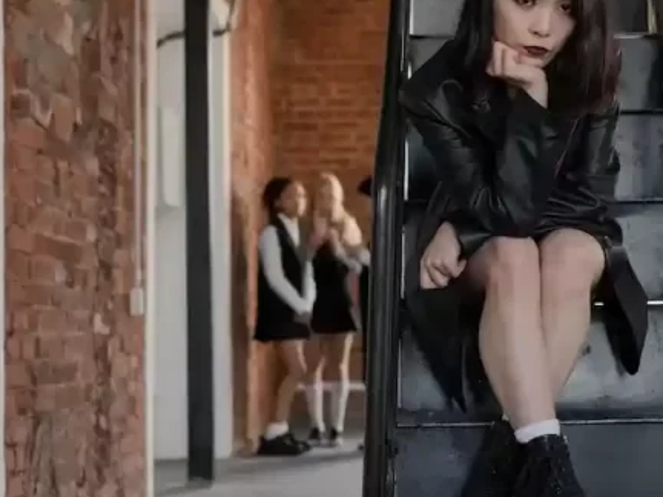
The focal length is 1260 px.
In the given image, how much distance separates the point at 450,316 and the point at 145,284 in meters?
2.58

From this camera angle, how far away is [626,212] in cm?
263

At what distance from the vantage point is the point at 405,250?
258 cm

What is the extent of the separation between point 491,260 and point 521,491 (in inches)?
14.9

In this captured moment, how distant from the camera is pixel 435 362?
2.35 meters

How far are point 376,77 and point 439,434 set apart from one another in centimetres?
609

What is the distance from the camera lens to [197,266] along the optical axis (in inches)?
209

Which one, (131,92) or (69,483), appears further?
(131,92)

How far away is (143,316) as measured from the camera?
4.63 m

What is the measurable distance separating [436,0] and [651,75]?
0.63 meters

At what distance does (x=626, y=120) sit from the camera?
2.82m

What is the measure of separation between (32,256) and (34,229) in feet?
0.25

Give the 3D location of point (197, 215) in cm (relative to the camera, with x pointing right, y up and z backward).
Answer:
(-56, 14, -533)

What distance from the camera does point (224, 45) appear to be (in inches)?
252

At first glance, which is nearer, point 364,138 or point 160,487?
point 160,487

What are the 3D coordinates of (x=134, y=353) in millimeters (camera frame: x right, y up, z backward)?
(-692, -371, -4541)

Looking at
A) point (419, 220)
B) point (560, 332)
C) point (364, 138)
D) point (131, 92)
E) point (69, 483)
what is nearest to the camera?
point (560, 332)

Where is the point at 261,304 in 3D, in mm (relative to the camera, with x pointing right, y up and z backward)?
(-359, -290, -6604)

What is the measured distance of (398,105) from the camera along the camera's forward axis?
2160 mm

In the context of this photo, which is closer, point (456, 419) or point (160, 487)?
point (456, 419)

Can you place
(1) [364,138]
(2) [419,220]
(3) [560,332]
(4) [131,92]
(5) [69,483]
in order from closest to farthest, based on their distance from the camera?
(3) [560,332] < (2) [419,220] < (5) [69,483] < (4) [131,92] < (1) [364,138]

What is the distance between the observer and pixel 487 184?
2.11 meters

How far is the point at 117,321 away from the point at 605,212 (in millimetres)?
2464
